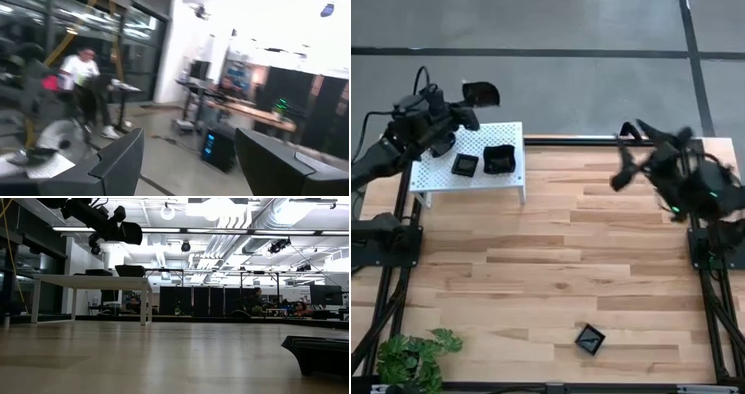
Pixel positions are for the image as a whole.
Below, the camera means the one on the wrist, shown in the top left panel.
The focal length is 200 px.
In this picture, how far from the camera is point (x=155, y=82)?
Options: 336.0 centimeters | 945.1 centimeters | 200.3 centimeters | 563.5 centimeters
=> 563.5 centimeters
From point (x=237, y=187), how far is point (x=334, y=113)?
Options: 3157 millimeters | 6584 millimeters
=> 3157 millimeters
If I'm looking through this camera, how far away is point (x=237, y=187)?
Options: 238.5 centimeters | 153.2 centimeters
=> 238.5 centimeters
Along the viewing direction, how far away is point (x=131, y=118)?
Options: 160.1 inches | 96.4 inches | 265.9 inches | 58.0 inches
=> 160.1 inches
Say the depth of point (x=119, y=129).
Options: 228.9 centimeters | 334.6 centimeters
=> 334.6 centimeters
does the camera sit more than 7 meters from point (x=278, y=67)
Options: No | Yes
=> No
